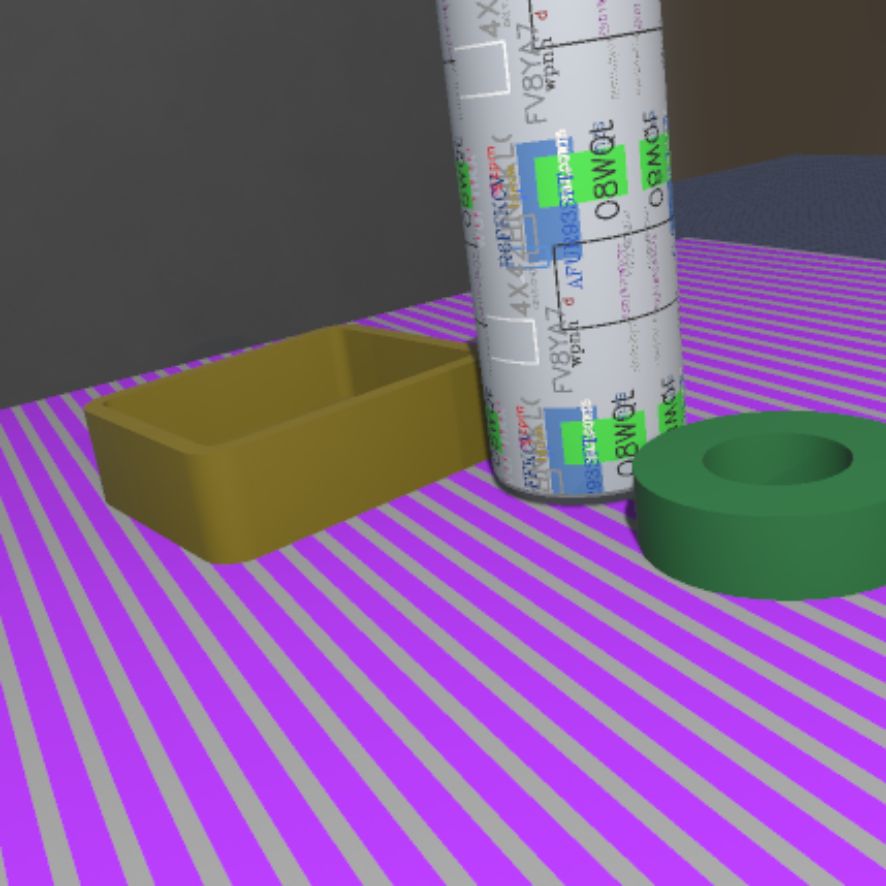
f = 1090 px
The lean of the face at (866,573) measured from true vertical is 0 degrees.
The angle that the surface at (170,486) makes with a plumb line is 0 degrees.
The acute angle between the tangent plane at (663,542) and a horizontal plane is 90 degrees.
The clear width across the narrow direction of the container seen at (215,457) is 7 centimetres.
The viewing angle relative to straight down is 70 degrees.
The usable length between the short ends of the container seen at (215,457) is 9 centimetres.
